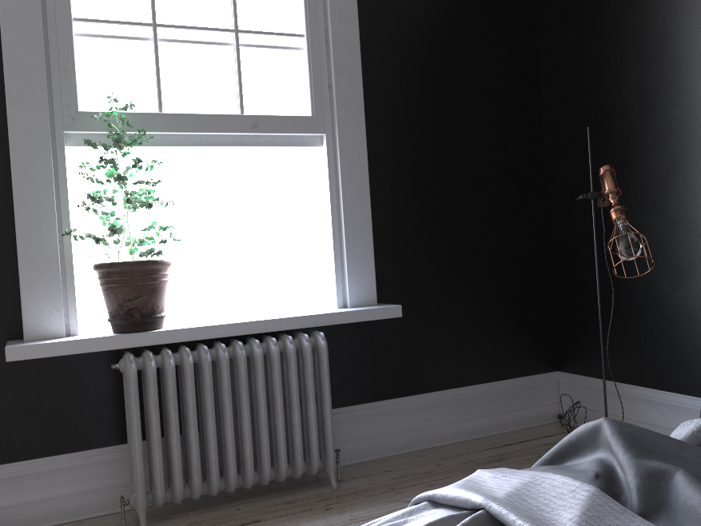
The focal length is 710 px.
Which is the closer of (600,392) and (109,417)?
(109,417)

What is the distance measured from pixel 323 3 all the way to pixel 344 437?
8.16 feet

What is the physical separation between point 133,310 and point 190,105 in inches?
44.1

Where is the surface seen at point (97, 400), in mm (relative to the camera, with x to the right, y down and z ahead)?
(-1275, 694, 3595)

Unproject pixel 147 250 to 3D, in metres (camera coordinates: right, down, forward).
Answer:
(-0.96, -0.06, 3.38)

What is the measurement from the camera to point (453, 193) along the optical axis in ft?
14.6

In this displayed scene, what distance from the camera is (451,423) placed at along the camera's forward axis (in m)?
4.40

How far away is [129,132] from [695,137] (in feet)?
9.54

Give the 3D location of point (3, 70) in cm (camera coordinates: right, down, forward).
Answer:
(-167, -93, 344)

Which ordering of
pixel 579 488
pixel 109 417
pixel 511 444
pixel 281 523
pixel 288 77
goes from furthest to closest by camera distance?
1. pixel 511 444
2. pixel 288 77
3. pixel 109 417
4. pixel 281 523
5. pixel 579 488

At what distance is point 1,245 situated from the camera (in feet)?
11.2

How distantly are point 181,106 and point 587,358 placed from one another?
9.53 ft

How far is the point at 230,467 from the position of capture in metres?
3.48

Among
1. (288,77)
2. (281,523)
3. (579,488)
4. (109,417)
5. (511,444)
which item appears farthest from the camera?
(511,444)

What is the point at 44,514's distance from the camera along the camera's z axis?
3.45 meters

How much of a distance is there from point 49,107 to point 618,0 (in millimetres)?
3164

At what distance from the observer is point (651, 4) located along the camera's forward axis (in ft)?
12.7

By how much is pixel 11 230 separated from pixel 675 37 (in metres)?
3.53

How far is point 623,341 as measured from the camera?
423cm

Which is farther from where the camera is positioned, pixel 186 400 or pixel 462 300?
pixel 462 300

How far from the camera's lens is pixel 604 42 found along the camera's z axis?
420 cm

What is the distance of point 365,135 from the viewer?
4067 millimetres

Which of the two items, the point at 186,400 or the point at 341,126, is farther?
the point at 341,126
